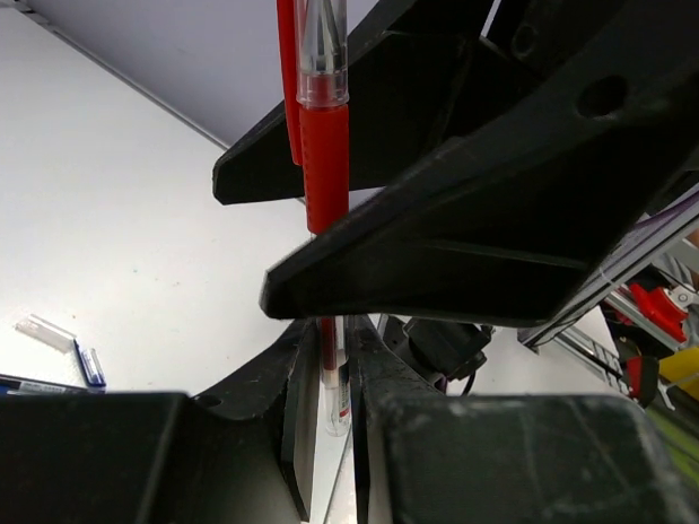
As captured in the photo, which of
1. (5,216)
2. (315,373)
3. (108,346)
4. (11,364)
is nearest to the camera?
(315,373)

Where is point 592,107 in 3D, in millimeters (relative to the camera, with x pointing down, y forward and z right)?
(-29, 82, 45)

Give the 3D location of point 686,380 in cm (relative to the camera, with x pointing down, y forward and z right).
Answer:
(82.5, 302.5, 235.5)

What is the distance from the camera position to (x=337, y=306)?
0.099 m

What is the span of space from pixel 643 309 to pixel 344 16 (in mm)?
1498

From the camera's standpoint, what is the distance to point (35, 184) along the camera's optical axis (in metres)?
0.470

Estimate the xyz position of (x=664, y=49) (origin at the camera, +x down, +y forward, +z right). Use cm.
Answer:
(-3.6, 7.4, 5.3)

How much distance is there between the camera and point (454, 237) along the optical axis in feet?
0.306

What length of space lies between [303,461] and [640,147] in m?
0.096

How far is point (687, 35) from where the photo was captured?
7.2 cm

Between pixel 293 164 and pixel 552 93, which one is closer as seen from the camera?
pixel 552 93

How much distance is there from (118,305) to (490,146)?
1.400ft

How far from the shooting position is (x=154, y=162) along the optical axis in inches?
23.55

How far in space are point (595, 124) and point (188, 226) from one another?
53.0cm

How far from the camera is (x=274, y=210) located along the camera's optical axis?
0.674m

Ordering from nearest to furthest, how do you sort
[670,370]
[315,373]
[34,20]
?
[315,373] → [34,20] → [670,370]

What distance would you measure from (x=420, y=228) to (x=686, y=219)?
703 millimetres

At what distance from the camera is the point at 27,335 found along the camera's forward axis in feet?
1.188

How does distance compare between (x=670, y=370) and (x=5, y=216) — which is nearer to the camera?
(x=5, y=216)

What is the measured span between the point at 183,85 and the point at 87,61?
5.46 inches

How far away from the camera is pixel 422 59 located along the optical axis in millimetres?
126

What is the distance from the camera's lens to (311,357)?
11.5 cm

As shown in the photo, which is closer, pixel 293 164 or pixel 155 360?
pixel 293 164
